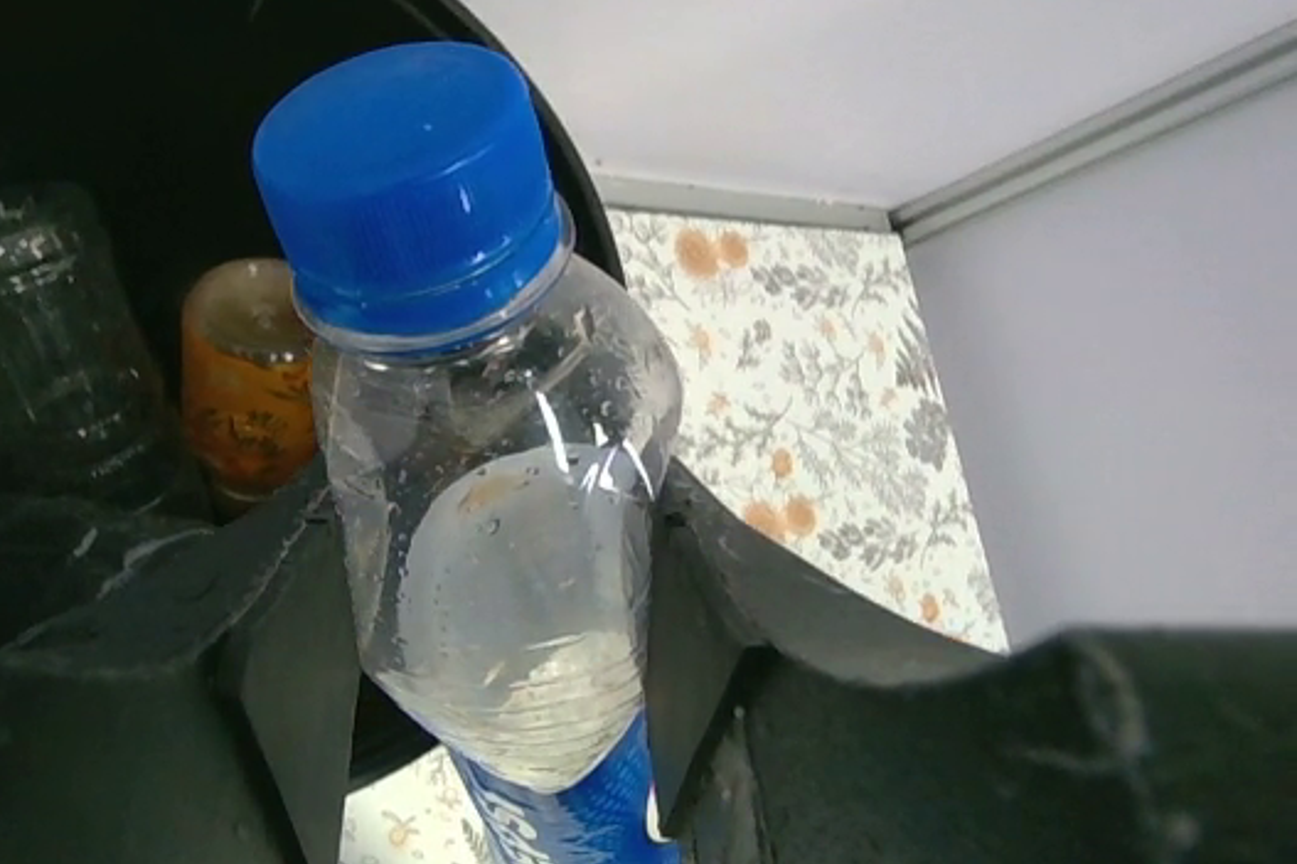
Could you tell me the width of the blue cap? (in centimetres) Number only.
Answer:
3.0
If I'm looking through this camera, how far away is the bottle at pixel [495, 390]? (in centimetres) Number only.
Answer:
11.0
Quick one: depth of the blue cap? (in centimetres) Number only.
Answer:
9.5
